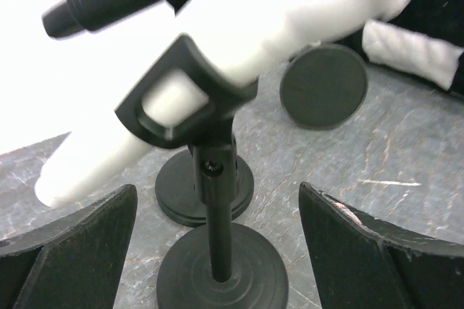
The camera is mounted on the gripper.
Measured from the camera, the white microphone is 3 inches away.
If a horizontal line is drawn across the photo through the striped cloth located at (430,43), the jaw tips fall below it.
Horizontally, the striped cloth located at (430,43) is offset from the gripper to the right.
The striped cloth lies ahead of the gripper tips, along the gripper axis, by 12 inches.
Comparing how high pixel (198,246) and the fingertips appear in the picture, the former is lower.
